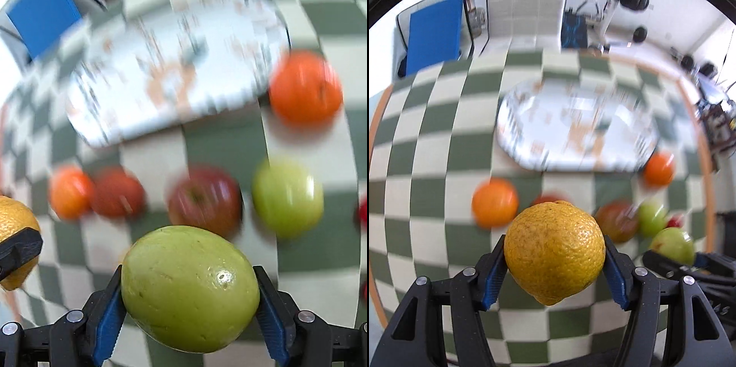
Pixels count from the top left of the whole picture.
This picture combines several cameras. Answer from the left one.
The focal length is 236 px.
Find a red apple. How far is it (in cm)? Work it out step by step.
Pixel: (205, 198)
Endpoints: (169, 189), (242, 209)
Span in the image = √((242 − 169)² + (209 − 189)²) = 76 px
Physical span ≈ 5.9 cm
Distance from the camera = focal length × physical span ÷ span in the image = 236 × 5.9 ÷ 76 = 18.3 cm
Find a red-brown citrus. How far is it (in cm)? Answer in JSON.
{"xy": [117, 192], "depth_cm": 21.4}
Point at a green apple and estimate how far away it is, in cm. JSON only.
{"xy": [287, 196], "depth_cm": 15.3}
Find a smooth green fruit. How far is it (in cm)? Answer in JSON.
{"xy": [184, 278], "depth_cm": 8.3}
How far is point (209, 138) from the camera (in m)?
0.22
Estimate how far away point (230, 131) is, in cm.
21.2
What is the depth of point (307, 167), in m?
0.18
